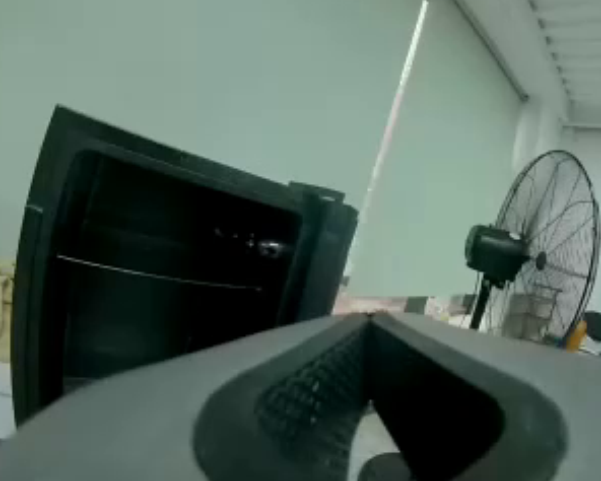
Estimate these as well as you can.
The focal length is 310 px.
Operator: In this picture, how far from the camera is point <181, 167>? In millimeters, please.
Robot: 347 millimetres
Operator: Quick one: depth of point <313, 220>? In millimeters, please.
Robot: 461 millimetres
Operator: Distance of point <325, 295> relative to point <313, 220>? In millimeters, please.
Robot: 120 millimetres
